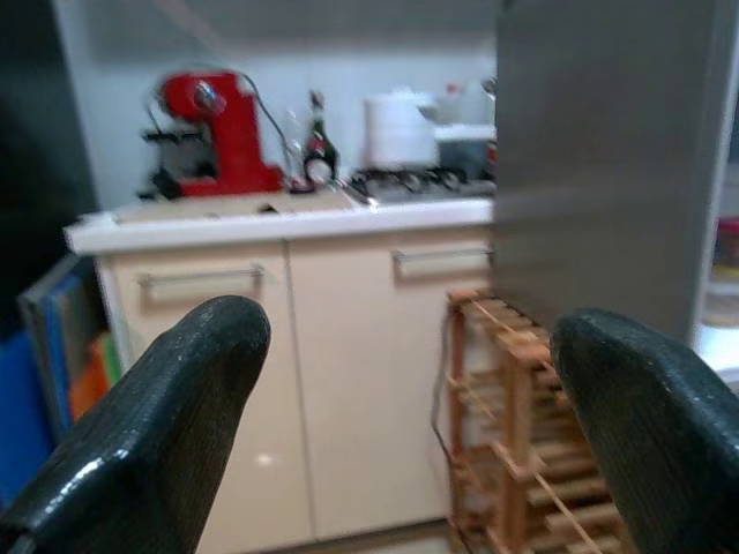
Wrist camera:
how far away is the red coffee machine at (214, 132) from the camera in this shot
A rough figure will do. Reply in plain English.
The red coffee machine at (214, 132) appears at a camera distance of 105 cm.
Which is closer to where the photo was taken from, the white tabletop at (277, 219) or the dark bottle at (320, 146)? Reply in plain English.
Depth-wise, of the white tabletop at (277, 219) and the dark bottle at (320, 146), the nearer is the white tabletop.
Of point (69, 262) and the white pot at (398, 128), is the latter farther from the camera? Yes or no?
Yes
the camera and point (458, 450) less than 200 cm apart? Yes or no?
Yes
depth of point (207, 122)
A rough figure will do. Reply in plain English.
The distance between the lens and point (207, 122) is 106 cm.
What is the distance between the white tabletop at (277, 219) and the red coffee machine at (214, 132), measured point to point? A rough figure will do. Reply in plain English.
The red coffee machine at (214, 132) lies at a distance from the white tabletop at (277, 219) of about 38 cm.
